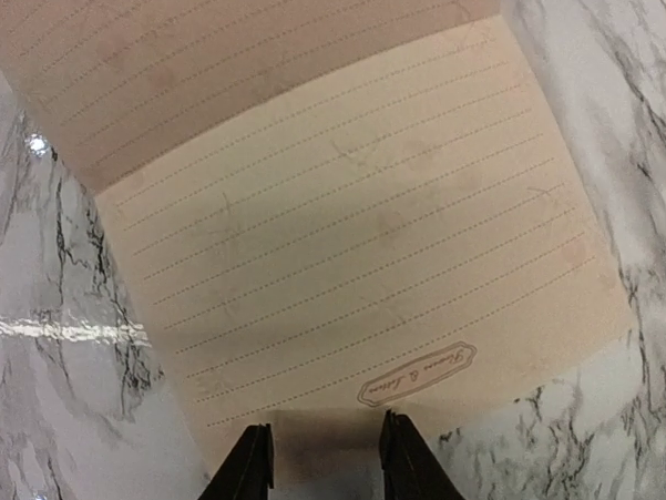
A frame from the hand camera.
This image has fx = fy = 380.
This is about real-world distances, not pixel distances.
<question>Now find how far the spot at pixel (613, 261) is from the spot at pixel (388, 369).</question>
<answer>0.077 m</answer>
<question>what is distance of the spot at pixel (613, 261) to the camera</question>
<answer>0.097 m</answer>
<question>I need the actual distance from the spot at pixel (311, 97) to the spot at pixel (569, 217), not the on-screen one.</question>
<answer>0.087 m</answer>
<question>i need the depth for the spot at pixel (388, 369)</question>
<answer>0.100 m</answer>
<question>What's the camera's distance to the spot at pixel (311, 97)?</question>
<answer>0.112 m</answer>
<question>what depth is the spot at pixel (574, 79) at</question>
<answer>0.105 m</answer>
<question>I need to know if the spot at pixel (441, 14) is closer than 0.083 m to the camera.</question>
<answer>no</answer>
<question>what is distance of the spot at pixel (569, 217) to the camera</question>
<answer>0.100 m</answer>
